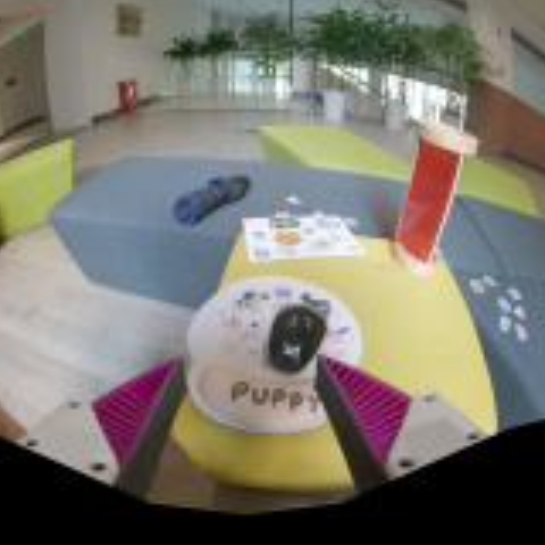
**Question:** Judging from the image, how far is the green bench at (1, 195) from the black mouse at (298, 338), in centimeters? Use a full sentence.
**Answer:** The distance separating the green bench at (1, 195) and the black mouse at (298, 338) is roughly 164.4 centimeters.

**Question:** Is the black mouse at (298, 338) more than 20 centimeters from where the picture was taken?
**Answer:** yes

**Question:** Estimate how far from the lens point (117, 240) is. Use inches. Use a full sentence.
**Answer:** Point (117, 240) sits 29.3 inches from the camera.

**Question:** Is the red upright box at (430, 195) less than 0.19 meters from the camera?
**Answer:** no

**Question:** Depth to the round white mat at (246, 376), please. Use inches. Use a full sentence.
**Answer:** The distance from the camera to the round white mat at (246, 376) is 12.6 inches.

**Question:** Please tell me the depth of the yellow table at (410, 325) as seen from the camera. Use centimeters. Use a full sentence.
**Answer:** The yellow table at (410, 325) lies at roughly 40.3 centimeters from the camera.

